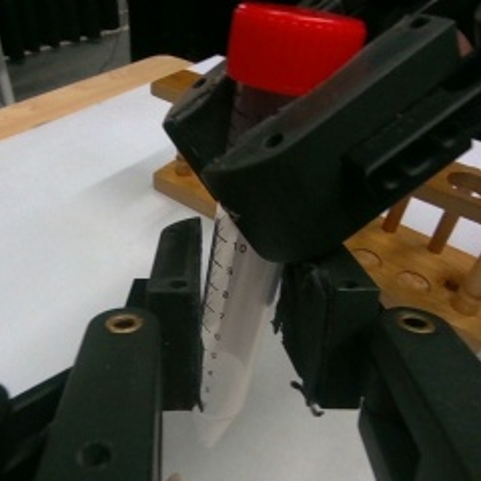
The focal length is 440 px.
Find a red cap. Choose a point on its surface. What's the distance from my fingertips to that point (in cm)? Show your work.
Where the fingertips would meet: at (239, 270), depth ≈ 11.4 cm
Red cap: at (291, 43), depth ≈ 6.3 cm
Forward = object depth − fingertip depth = 6.3 − 11.4 = -5.1 cm
Right of the fingertips ≈ 0.3 cm
Down from the fingertips ≈ -3.6 cm
Straight-line distance = √(forward² + right² + down²) = √((-5.1)² + 0.3² + (-3.6)²) = 6.2 cm
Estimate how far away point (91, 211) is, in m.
0.32
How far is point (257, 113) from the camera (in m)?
0.07
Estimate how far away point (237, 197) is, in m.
0.07
